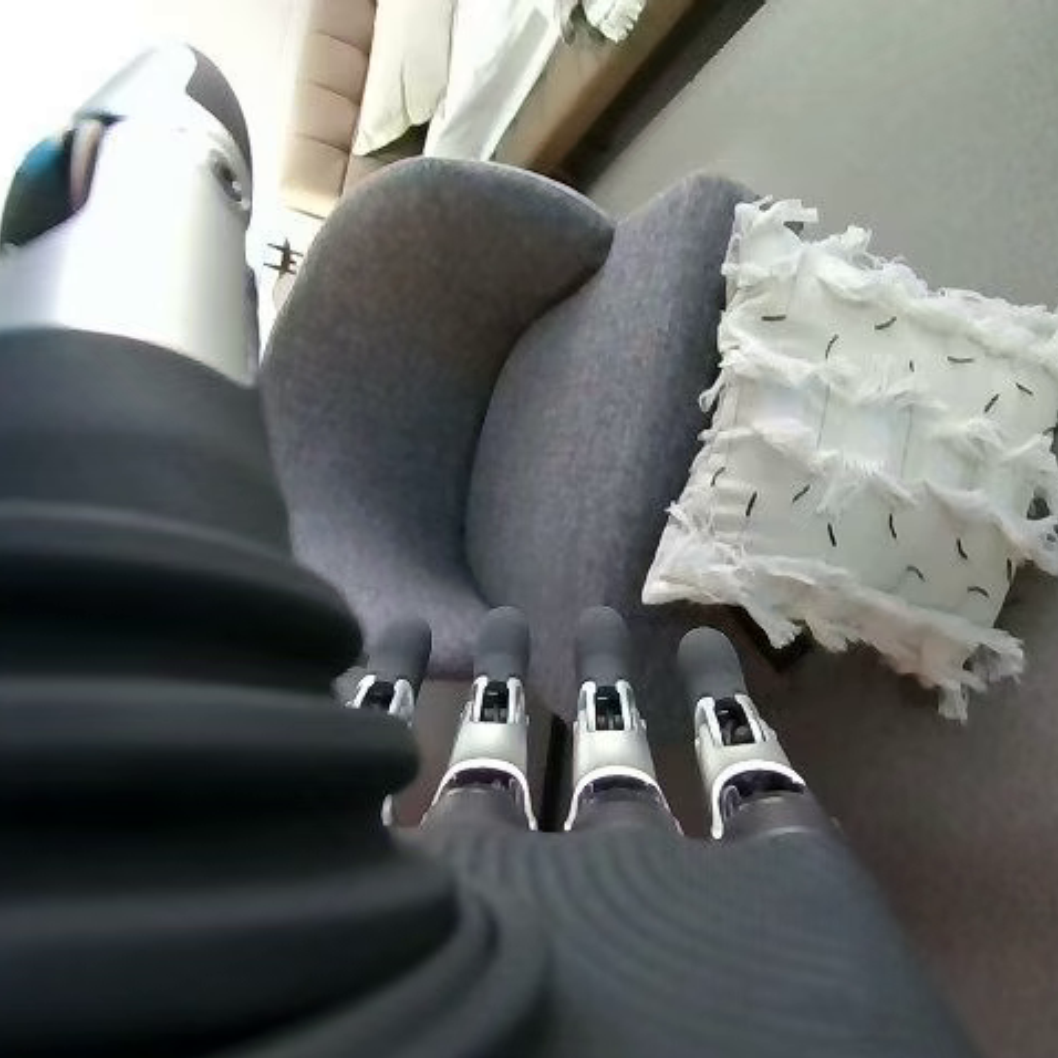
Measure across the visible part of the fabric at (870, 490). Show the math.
Actual size ≈ 34.8 cm
Edge pixels: (819, 642), (937, 292)
Size in the image = sqrt((937 - 819)^2 + (642 - 292)^2) = 369 px
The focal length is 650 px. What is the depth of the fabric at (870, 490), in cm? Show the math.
Distance = focal length * actual size / size in the image = 650 * 34.8 / 369 = 61.3 cm
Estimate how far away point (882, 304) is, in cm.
58.4
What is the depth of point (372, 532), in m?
1.07
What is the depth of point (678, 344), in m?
0.69
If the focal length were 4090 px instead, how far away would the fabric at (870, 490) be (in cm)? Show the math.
Distance = focal length * actual size / size in the image = 4090 * 34.8 / 369 = 385.7 cm
